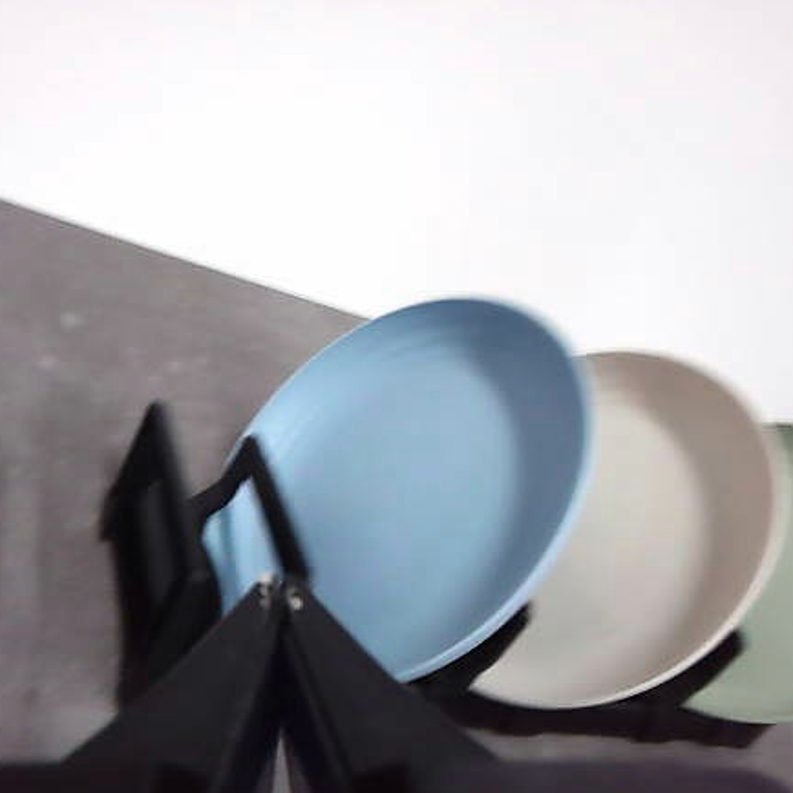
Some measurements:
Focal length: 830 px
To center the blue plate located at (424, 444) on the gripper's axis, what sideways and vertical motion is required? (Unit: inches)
2.8 in to the right, then 2.9 in down.
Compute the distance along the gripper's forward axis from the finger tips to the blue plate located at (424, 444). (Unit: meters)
Approx. 0.265 m.
